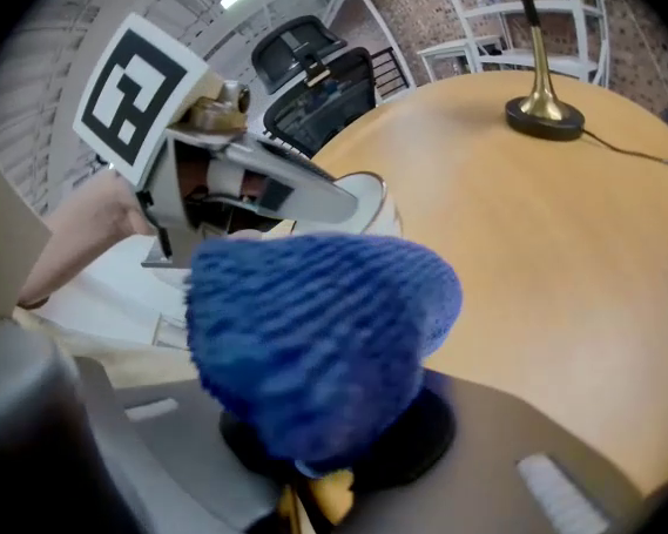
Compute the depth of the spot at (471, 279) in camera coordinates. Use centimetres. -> I'd estimate 12.5 centimetres.
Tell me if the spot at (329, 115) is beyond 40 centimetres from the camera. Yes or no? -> Yes
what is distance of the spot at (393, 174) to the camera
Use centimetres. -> It's about 25.1 centimetres away.
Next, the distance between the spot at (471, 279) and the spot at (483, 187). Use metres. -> Roughly 0.116 metres in a straight line.
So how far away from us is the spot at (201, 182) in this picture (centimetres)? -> 8.6 centimetres.
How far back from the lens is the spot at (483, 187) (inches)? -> Estimated at 5.9 inches.
